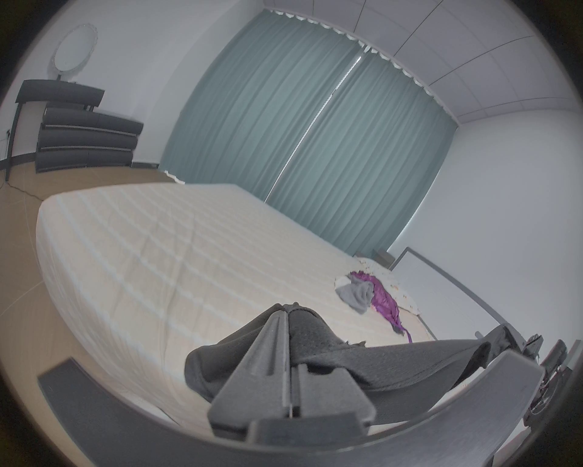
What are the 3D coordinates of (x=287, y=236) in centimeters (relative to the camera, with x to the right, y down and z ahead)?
(-2.1, 1.9, 101.8)

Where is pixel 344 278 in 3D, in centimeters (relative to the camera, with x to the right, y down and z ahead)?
(28.7, 23.8, 80.5)

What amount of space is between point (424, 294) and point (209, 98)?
3142 mm

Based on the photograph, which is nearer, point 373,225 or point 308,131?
point 308,131

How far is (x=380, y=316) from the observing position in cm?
72.9

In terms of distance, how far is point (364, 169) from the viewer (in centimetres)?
164.7

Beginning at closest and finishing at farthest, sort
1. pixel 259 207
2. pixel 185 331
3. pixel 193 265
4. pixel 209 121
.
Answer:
1. pixel 185 331
2. pixel 193 265
3. pixel 259 207
4. pixel 209 121

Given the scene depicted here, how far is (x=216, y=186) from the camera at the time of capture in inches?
43.76

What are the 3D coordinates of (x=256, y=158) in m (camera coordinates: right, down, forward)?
(-0.394, -0.854, 1.674)

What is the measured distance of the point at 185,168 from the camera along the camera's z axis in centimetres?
172.7

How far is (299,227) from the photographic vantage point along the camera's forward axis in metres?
1.47

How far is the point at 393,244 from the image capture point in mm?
1867

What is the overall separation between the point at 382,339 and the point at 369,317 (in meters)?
0.13

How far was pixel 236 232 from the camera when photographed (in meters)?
0.67

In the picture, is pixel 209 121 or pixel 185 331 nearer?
pixel 185 331

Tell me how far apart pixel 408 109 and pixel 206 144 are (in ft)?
8.46

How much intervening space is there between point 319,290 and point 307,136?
63.56 inches

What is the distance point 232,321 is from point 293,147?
5.761 feet

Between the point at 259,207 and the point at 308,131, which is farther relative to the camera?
the point at 308,131

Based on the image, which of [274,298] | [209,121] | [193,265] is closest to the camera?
[193,265]

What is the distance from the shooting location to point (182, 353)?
19.2 centimetres

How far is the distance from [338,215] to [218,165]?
1563 millimetres

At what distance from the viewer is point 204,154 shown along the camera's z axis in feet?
5.48
